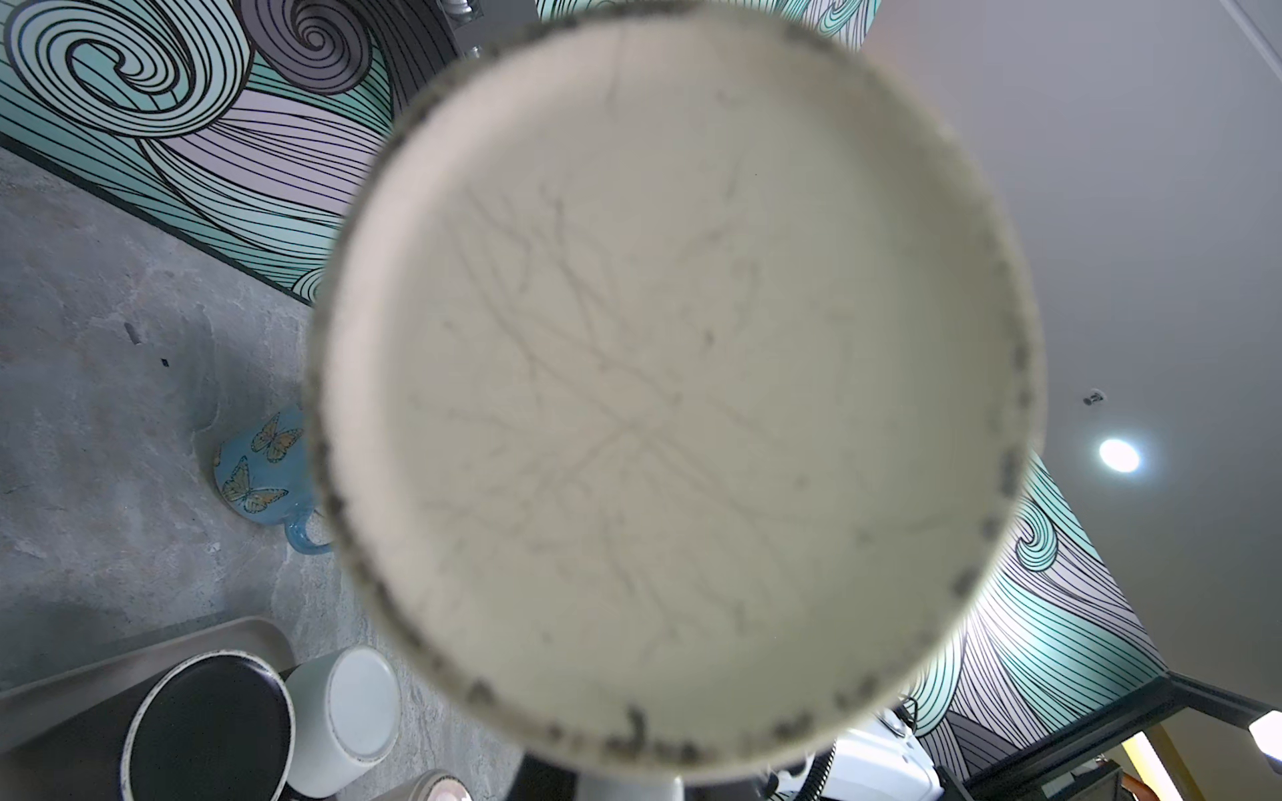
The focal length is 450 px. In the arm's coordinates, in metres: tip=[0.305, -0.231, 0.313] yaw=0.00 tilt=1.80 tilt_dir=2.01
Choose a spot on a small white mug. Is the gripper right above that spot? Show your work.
Small white mug: pixel (344, 691)
Where the gripper would land: below the image
Error right in the image ≈ 0.008 m
Error up in the image ≈ 0.187 m
Image right, in the arm's axes = (cos(yaw), sin(yaw)) = (cos(0.00), sin(0.00)) = (1.000, 0.000)
Image up, in the arm's axes = (-sin(yaw), cos(yaw)) = (0.000, 1.000)
Move = error right · image right + error up · image up = 0.008 · (1.000, 0.000) + 0.187 · (0.000, 1.000) = (0.008, 0.187) m
Goal = tip + move = (0.305, -0.231) + (0.008, 0.187) = (0.313, -0.044) m
Length of the move = √(0.008² + 0.187²) = 0.187 m
Lined up (within 0.02 m)? 0.187 ≥ 0.02, so no
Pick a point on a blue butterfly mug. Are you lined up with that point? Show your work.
Blue butterfly mug: pixel (260, 460)
Where the gripper would land: below the image
Error right in the image ≈ -0.164 m
Error up in the image ≈ 0.278 m
Image right, in the arm's axes = (cos(yaw), sin(yaw)) = (cos(0.00), sin(0.00)) = (1.000, 0.000)
Image up, in the arm's axes = (-sin(yaw), cos(yaw)) = (0.000, 1.000)
Move = error right · image right + error up · image up = -0.164 · (1.000, 0.000) + 0.278 · (0.000, 1.000) = (-0.164, 0.278) m
Goal = tip + move = (0.305, -0.231) + (-0.164, 0.278) = (0.141, 0.047) m
Length of the move = √((-0.164)² + 0.278²) = 0.323 m
Lined up (within 0.02 m)? 0.323 ≥ 0.02, so no
